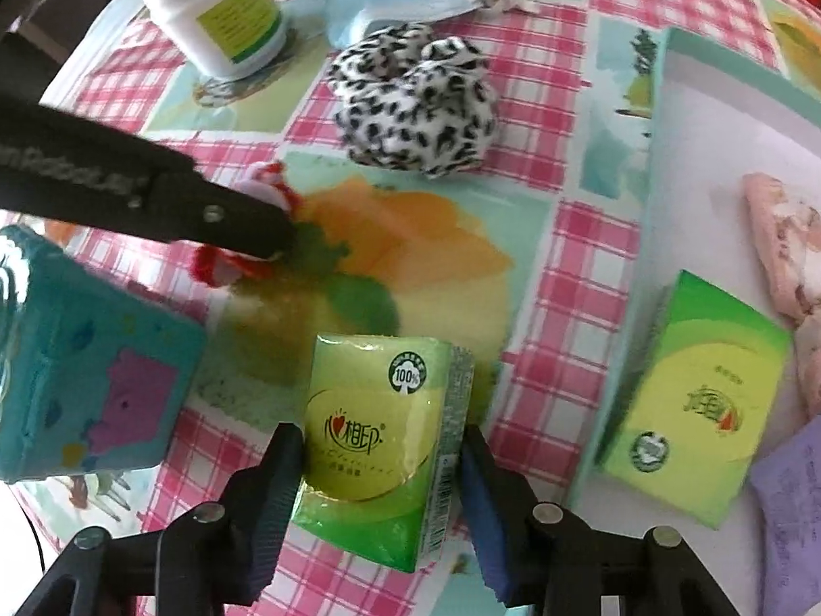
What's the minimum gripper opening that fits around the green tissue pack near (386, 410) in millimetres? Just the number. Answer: 44
